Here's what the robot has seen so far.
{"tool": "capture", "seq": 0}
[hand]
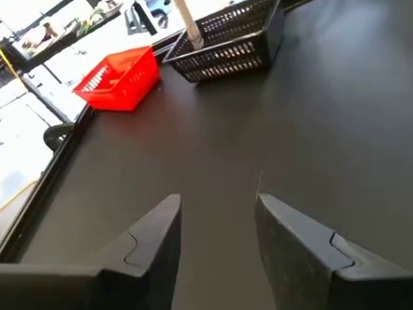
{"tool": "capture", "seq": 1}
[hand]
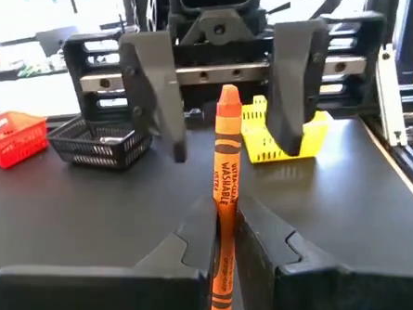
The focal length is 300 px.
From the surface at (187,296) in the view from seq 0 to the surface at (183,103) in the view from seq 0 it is 28 cm.
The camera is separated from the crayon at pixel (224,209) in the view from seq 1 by 9 cm.
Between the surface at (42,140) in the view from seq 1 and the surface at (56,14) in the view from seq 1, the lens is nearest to the surface at (42,140) in the view from seq 1.
